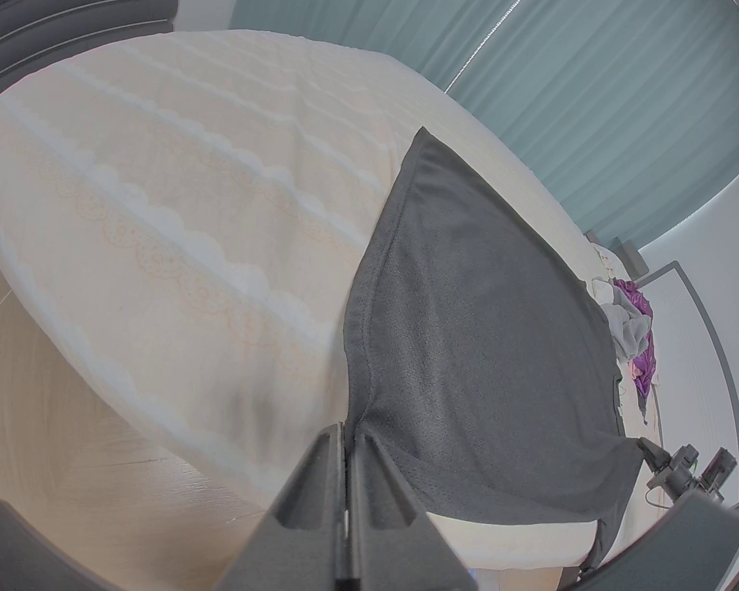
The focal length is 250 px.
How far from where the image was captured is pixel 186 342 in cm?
9.1

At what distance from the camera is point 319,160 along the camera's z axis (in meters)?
0.19

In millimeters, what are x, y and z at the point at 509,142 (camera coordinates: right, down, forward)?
(876, -942, 1309)

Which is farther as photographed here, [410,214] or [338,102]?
[338,102]

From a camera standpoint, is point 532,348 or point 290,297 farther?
point 532,348

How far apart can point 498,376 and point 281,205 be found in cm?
19.7

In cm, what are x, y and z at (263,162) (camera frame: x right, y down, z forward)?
(-7.4, -9.6, 15.7)

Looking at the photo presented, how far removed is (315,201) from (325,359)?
0.355 ft

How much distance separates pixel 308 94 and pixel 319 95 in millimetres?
16

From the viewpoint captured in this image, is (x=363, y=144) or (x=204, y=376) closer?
(x=204, y=376)

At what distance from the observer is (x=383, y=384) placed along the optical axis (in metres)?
0.12

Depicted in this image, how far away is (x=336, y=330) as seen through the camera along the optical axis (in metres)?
0.13

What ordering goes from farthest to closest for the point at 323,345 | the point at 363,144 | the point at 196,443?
the point at 363,144
the point at 323,345
the point at 196,443

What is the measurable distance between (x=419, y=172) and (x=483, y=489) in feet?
0.94

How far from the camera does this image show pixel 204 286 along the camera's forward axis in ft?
0.34

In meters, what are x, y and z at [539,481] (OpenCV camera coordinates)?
(0.139, 0.145, 0.149)

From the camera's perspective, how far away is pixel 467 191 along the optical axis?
303 millimetres

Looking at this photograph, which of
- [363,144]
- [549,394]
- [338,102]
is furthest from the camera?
[338,102]

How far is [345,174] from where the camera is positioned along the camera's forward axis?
0.656ft

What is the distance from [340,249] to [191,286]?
90mm

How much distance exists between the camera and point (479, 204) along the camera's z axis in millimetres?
304

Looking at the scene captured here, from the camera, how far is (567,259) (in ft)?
1.73

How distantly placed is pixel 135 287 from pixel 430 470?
172 millimetres
